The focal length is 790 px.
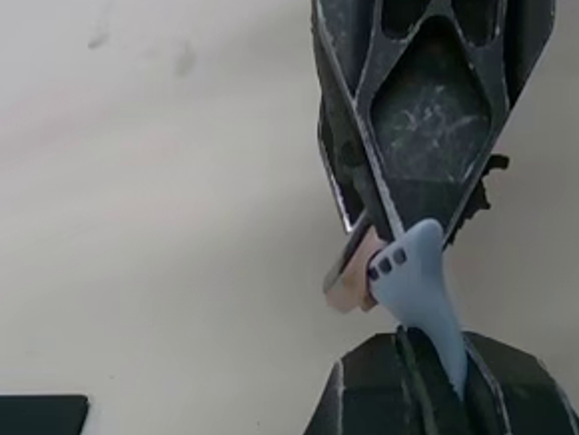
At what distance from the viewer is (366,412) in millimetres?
70

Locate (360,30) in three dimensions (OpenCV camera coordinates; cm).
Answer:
(0.8, -2.2, 9.4)

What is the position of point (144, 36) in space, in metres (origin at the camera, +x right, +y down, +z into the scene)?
(-0.052, -0.065, 0.300)

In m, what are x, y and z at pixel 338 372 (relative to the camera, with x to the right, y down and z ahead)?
(0.005, 0.016, 0.081)

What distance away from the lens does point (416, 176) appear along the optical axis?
0.093 meters

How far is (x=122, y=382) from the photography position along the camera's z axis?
0.211 metres

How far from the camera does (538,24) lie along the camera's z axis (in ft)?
0.321

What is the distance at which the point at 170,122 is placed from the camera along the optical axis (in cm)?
26.4

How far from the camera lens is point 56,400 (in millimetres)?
215

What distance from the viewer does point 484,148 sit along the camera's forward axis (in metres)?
0.094

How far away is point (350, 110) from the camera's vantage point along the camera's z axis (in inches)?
3.77

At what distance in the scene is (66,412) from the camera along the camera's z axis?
0.211m
